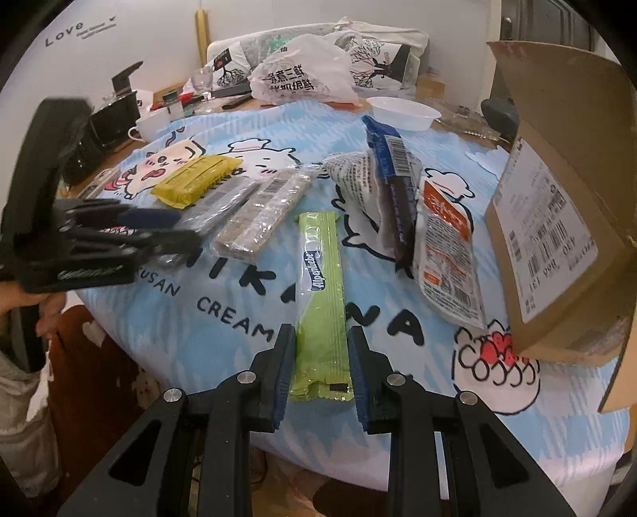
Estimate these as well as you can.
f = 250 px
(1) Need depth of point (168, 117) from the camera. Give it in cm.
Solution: It's roughly 38.7 cm from the lens.
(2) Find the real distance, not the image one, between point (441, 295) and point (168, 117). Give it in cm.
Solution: About 59.4 cm apart.
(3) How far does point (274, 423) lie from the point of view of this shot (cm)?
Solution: The camera is 6.4 cm from point (274, 423).
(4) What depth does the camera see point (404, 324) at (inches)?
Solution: Point (404, 324) sits about 5.6 in away.
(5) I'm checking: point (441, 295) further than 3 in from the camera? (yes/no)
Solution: Yes.
